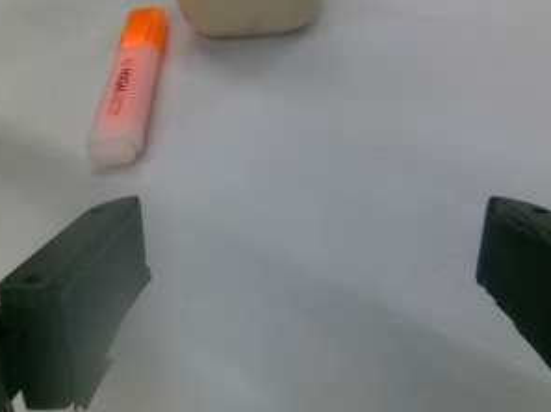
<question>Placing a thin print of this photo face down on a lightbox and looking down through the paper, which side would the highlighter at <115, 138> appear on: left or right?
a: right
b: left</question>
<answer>a</answer>
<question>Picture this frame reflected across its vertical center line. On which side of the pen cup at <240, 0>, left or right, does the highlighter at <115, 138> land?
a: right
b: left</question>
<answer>a</answer>
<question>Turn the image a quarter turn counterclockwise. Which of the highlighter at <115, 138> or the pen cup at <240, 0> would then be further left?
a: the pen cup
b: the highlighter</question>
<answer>a</answer>
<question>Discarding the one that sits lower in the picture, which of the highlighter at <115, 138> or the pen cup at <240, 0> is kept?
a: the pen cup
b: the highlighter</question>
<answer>a</answer>
